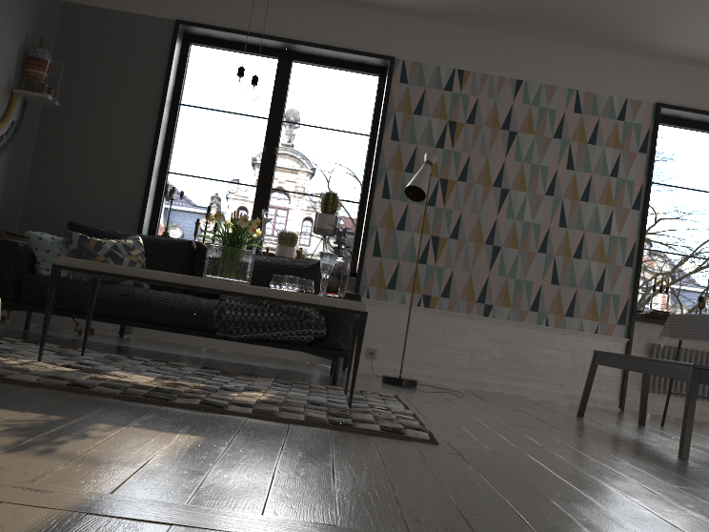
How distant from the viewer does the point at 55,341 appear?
213 inches

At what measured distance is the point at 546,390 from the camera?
6.90 metres

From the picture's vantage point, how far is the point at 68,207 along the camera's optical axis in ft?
22.5

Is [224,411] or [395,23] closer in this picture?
[224,411]

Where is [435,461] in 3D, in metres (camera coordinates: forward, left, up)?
(2.82, -0.27, -0.65)

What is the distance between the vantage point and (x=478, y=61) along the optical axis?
705 cm

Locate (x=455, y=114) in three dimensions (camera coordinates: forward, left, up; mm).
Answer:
(7016, -844, 1269)

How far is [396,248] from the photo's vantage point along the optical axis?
6935 mm

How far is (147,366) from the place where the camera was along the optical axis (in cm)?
448

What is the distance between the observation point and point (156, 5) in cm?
697

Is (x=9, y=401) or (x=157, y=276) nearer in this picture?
(x=9, y=401)

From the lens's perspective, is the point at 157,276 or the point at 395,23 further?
the point at 395,23

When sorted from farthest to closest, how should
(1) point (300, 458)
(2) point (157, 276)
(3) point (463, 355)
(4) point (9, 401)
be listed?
1. (3) point (463, 355)
2. (2) point (157, 276)
3. (4) point (9, 401)
4. (1) point (300, 458)

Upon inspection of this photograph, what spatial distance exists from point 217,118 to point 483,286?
107 ft

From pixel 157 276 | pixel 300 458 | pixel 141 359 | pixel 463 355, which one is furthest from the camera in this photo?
pixel 463 355

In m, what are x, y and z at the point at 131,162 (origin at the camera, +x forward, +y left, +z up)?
(6.89, 1.81, 0.84)

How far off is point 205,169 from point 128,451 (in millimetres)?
36477

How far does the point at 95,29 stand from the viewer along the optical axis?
22.8ft

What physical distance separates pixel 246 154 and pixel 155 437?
36.1m

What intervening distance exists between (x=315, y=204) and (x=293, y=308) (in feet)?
108

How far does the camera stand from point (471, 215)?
6975 millimetres

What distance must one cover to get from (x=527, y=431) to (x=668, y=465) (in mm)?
757

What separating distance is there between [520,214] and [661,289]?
4.51ft
